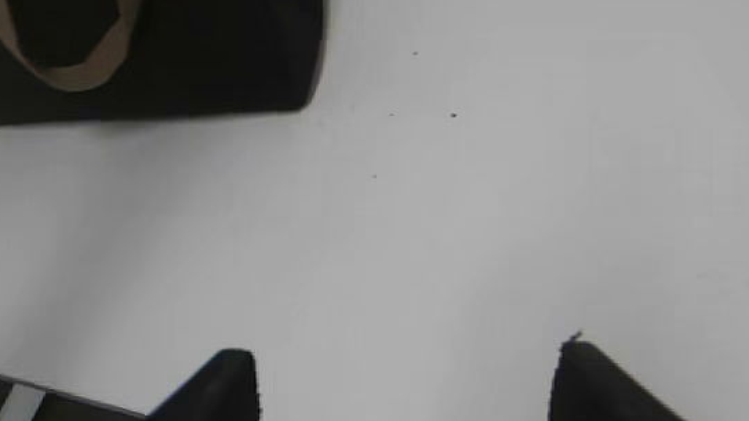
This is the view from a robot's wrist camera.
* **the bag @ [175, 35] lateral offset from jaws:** Left 135 millimeters
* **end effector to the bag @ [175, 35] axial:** 342 millimeters
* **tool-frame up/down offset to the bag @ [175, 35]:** Up 25 millimeters
